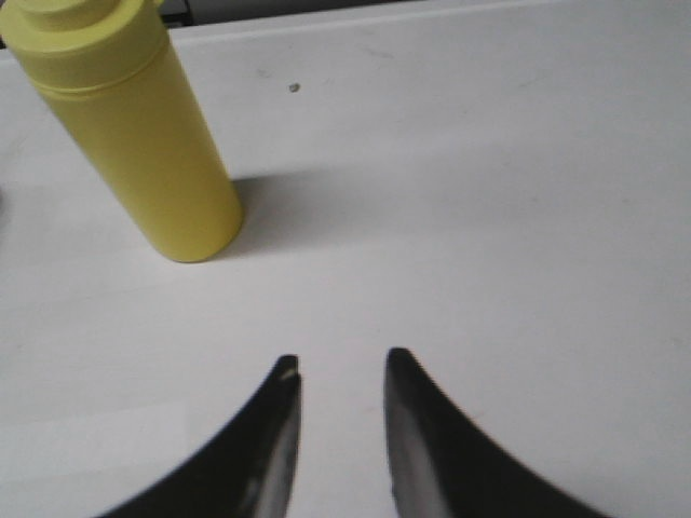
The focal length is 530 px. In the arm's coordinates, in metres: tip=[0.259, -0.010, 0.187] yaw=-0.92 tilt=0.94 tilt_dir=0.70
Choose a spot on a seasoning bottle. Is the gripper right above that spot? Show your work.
Seasoning bottle: at (135, 130)
Going straight down, the gripper lands at: (380, 507)
Gap right in the picture ≈ -0.099 m
Gap up in the picture ≈ 0.137 m
Picture right, in the arm's axes = (cos(yaw), sin(yaw)) = (cos(-0.92), sin(-0.92)) = (0.606, -0.796)
Picture up, in the arm's axes = (-sin(yaw), cos(yaw)) = (0.796, 0.606)
Move = gap right * picture right + gap up * picture up = -0.099 * (0.606, -0.796) + 0.137 * (0.796, 0.606) = (0.049, 0.162) m
New position = tip + move = (0.259, -0.010) + (0.049, 0.162) = (0.308, 0.152) m
Distance to move = sqrt(0.049^2 + 0.162^2) = 0.169 m
Lined up (within 0.02 m)? 0.169 >= 0.02, so no
